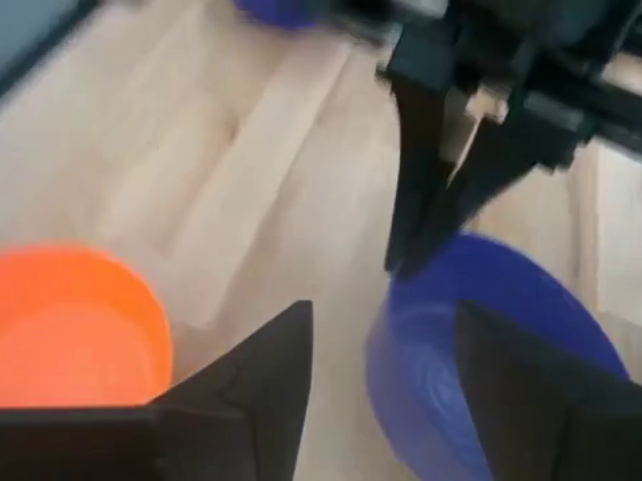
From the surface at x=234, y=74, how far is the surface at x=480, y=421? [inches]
They're about 12.2 inches apart.
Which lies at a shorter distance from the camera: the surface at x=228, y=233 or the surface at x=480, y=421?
Pretty sure it's the surface at x=480, y=421.
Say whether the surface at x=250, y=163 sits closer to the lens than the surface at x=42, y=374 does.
no
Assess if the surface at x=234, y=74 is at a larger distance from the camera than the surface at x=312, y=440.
yes
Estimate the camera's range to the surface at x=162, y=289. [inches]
9.9 inches.
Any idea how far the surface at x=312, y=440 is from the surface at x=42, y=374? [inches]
It comes to 5.5 inches.
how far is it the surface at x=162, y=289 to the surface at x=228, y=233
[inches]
roughly 2.0 inches
